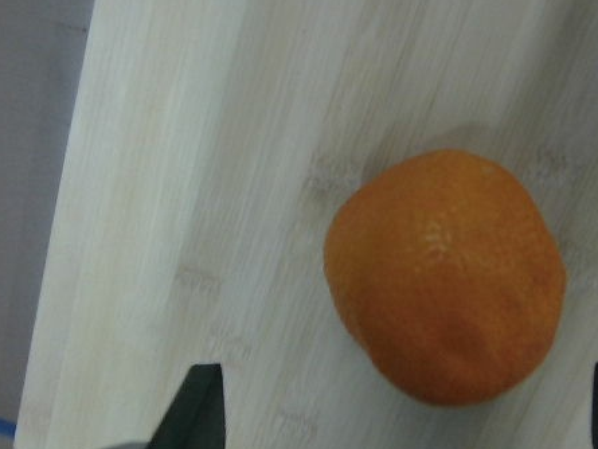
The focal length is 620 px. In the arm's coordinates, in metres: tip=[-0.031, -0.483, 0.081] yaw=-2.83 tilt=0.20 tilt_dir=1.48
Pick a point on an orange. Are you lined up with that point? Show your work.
Orange: at (445, 270)
Going straight down, the gripper lands at: (402, 372)
Gap right in the image ≈ 0.010 m
Gap up in the image ≈ 0.028 m
Image right, in the arm's axes = (cos(yaw), sin(yaw)) = (cos(-2.83), sin(-2.83)) = (-0.952, -0.307)
Image up, in the arm's axes = (-sin(yaw), cos(yaw)) = (0.307, -0.952)
Move = gap right × image right + gap up × image up = 0.010 × (-0.952, -0.307) + 0.028 × (0.307, -0.952) = (-0.001, -0.030) m
New position = tip + move = (-0.031, -0.483) + (-0.001, -0.030) = (-0.032, -0.513) m
Distance to move = √((-0.001)² + (-0.030)²) = 0.030 m
Lined up (within 0.02 m)? 0.030 ≥ 0.02, so no
